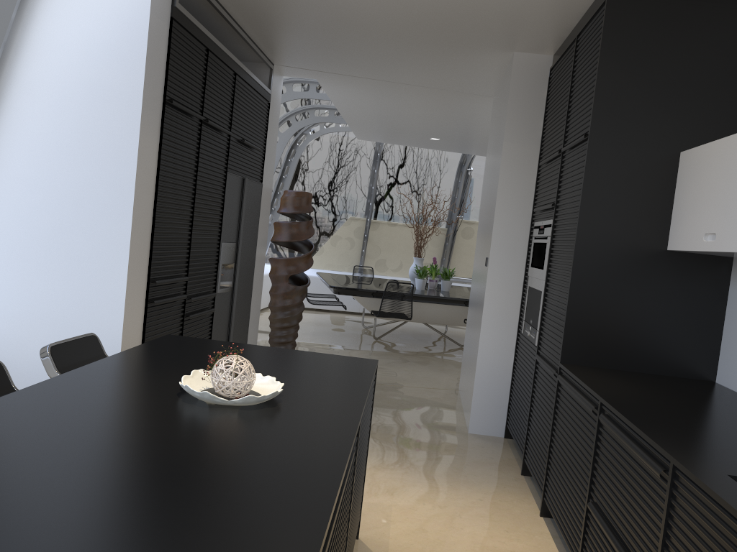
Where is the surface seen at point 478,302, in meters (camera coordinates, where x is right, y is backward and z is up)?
(0.92, -5.33, -0.23)

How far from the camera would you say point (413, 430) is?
484 centimetres

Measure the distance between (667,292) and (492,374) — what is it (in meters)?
1.76

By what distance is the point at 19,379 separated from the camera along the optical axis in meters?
3.59

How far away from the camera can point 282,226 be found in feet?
22.3

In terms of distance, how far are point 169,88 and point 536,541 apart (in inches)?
126

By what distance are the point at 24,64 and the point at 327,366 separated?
2.44 metres

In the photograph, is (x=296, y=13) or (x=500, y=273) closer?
(x=296, y=13)

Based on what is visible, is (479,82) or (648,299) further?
(479,82)

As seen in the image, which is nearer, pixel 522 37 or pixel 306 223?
pixel 522 37

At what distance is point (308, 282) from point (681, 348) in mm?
4315

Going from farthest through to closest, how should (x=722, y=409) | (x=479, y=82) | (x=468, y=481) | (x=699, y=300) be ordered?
1. (x=479, y=82)
2. (x=468, y=481)
3. (x=699, y=300)
4. (x=722, y=409)

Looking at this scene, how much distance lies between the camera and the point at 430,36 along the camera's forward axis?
4596 mm

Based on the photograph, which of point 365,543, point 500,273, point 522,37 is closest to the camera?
point 365,543

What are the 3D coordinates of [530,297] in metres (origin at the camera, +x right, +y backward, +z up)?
(1.14, -4.52, -0.15)

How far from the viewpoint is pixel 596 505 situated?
261cm

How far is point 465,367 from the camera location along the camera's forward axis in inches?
232

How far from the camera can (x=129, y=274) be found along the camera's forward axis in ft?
11.6

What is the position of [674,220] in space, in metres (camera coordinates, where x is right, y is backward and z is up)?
(1.59, -3.30, 0.29)

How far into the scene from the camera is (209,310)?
4807mm

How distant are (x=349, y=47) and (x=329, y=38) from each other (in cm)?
23

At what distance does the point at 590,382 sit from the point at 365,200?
8.76m

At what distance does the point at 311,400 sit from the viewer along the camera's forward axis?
2.13 metres
